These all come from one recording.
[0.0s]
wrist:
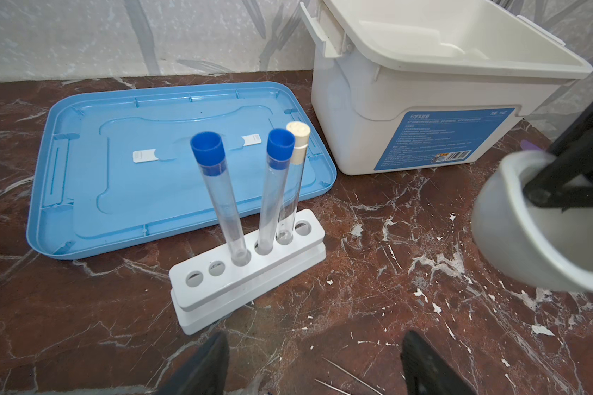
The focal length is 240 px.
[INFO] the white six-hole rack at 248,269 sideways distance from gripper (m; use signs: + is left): +0.057
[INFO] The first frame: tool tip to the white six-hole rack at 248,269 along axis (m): 0.106
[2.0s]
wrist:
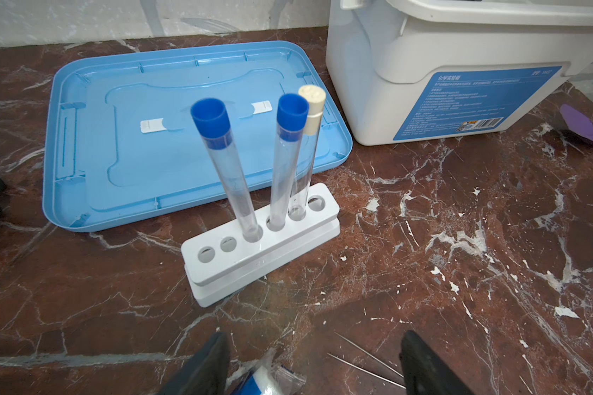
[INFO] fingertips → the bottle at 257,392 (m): 0.118
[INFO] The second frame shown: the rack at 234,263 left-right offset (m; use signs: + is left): +0.065
